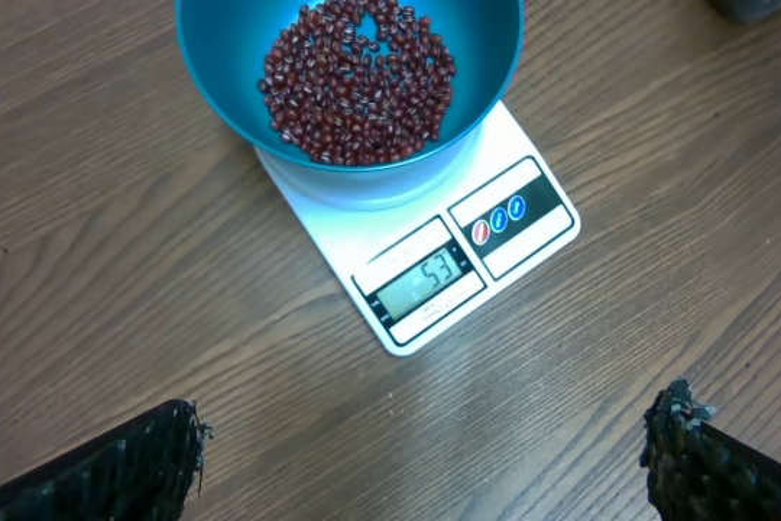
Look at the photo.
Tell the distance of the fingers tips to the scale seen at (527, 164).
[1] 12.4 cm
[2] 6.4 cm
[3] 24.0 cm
[3] 24.0 cm
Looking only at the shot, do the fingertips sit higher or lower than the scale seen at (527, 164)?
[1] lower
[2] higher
[1] lower
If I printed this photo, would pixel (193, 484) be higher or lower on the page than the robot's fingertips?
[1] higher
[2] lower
[2] lower
